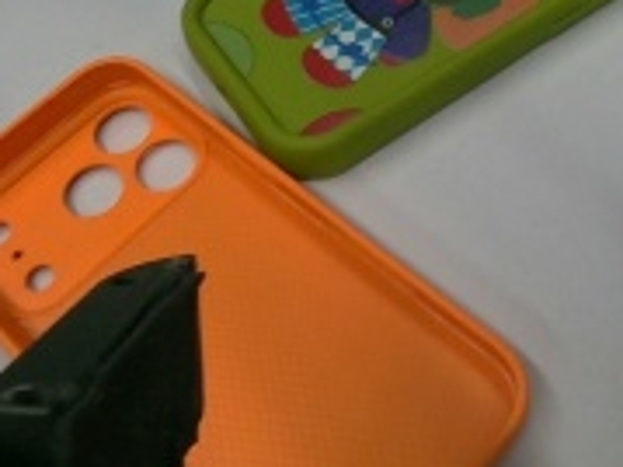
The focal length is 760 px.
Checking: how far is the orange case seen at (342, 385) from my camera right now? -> That's 17.4 centimeters.
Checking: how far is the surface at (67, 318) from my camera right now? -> That's 8.4 centimeters.
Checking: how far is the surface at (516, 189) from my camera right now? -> That's 19.0 centimeters.
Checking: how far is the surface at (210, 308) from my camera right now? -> That's 19.1 centimeters.
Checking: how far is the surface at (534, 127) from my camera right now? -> That's 19.8 centimeters.
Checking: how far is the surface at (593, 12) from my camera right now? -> That's 21.2 centimeters.
